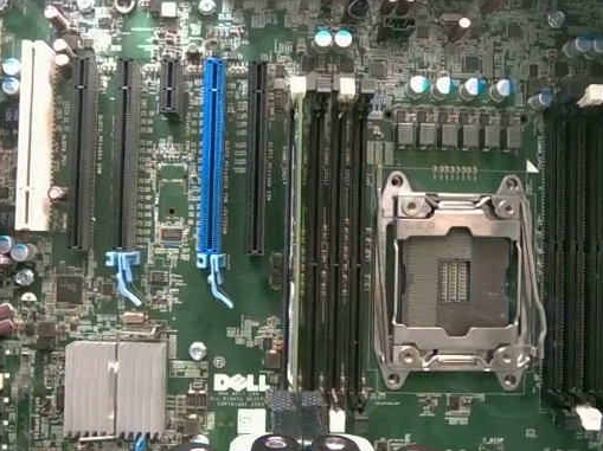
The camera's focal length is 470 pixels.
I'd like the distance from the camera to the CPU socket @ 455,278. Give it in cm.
22.7 cm

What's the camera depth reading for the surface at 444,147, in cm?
22.9 cm

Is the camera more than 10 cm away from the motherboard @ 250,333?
Yes

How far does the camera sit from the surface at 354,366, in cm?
22.1 cm

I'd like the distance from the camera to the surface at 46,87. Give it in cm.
21.0 cm

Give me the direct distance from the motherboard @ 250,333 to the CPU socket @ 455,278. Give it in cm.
10.1 cm

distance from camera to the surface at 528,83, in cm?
23.6 cm

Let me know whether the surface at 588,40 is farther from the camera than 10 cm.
Yes

